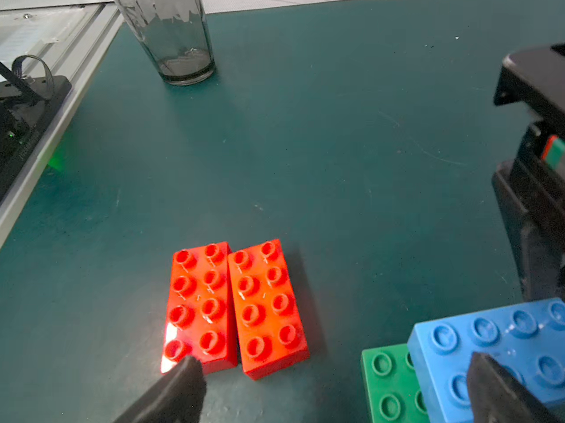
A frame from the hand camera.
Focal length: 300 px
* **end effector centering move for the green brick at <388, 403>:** Right: 2.9 cm; down: 4.8 cm.
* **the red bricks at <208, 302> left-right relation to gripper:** Left.
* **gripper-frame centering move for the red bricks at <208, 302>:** Left: 6.4 cm; down: 3.0 cm.
